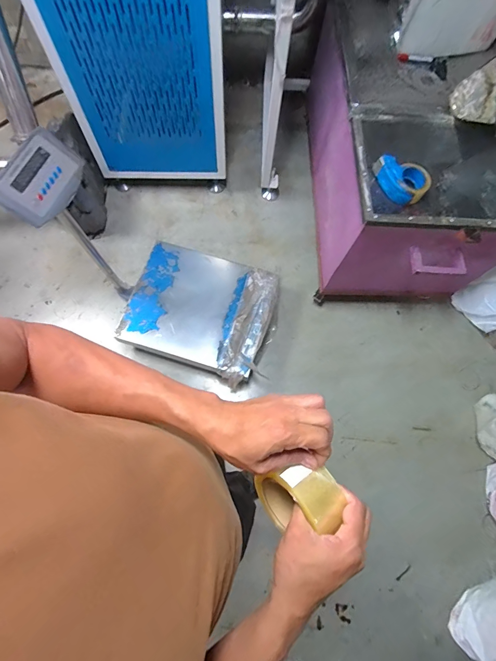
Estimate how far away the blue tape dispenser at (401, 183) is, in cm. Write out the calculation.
Opposite edges: (378, 159), (422, 197)
True size ≈ 17.7 cm
Size in the image = √((422 - 378)² + (197 - 159)²) = 58 px
Focal length ≈ 340 px
Distance from the camera = focal length · true size / size in the image = 340 · 17.7 / 58 = 103.8 cm
